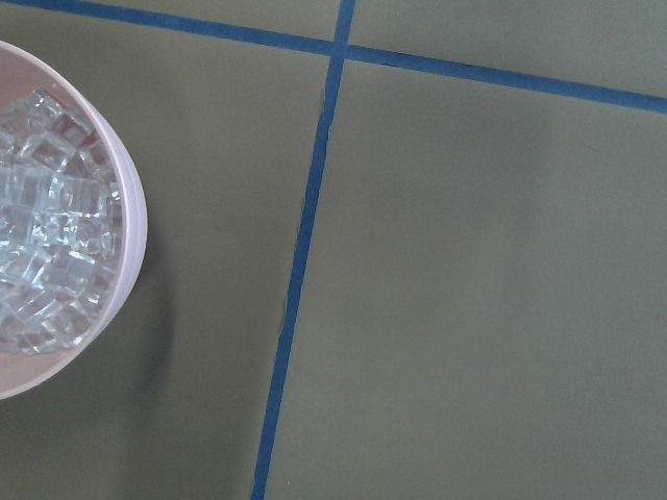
What depth does the camera see the surface at (309, 374) at (cm)?
Answer:
34.9cm
Which of the surface at (578, 98) and the surface at (122, 184) is at the front, depth-wise?
Answer:
the surface at (122, 184)
From this vantage point, how far off is the surface at (437, 305) (cm)?
Answer:
34.3cm
Depth estimate for the surface at (255, 340), please. (Unit: cm)
Answer:
35.0cm
